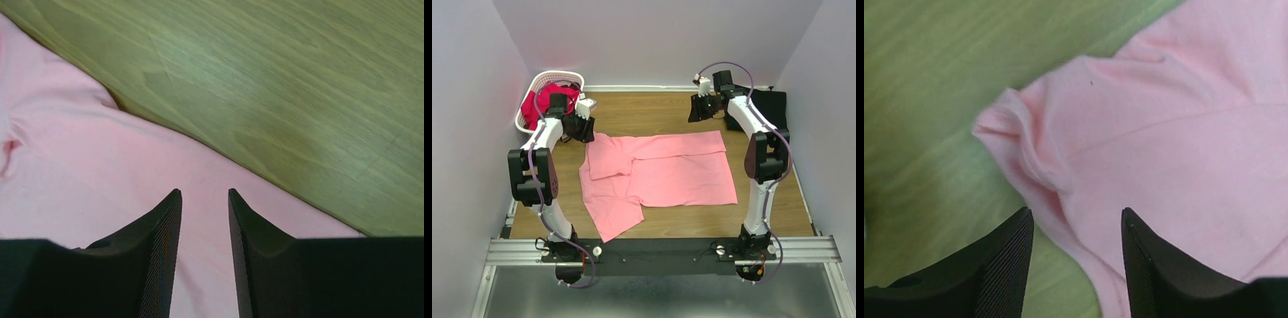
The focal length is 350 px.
Input: the camera and the salmon-pink t-shirt near (1222,131) more than 5in apart? Return a boolean.
Output: True
Input: the camera and the pink shirt near (1231,149) more than 3.9in apart? Return a boolean.
Output: True
Input: the camera and point (936,109) more than 3.6in apart? Return a boolean.
Output: True
Input: the camera and point (1158,171) more than 4in apart? Return a boolean.
Output: True
